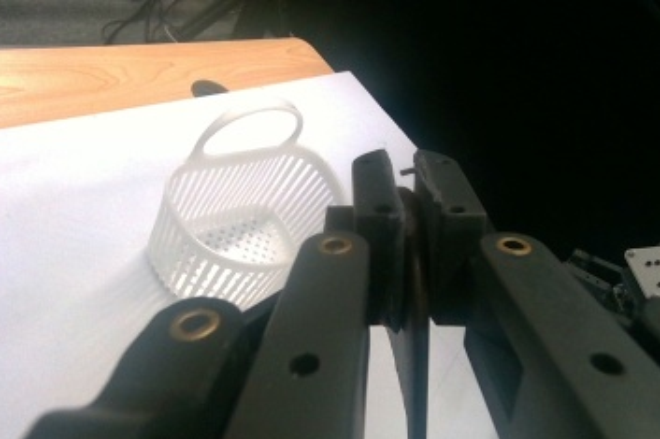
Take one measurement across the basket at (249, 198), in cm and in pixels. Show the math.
Physical size ≈ 15.3 cm
Edges: (180, 295), (302, 125)
Apparent size = sqrt((302 - 180)^2 + (295 - 125)^2) = 209 px
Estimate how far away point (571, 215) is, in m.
1.186
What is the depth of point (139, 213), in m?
0.322
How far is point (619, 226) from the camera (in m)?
1.145
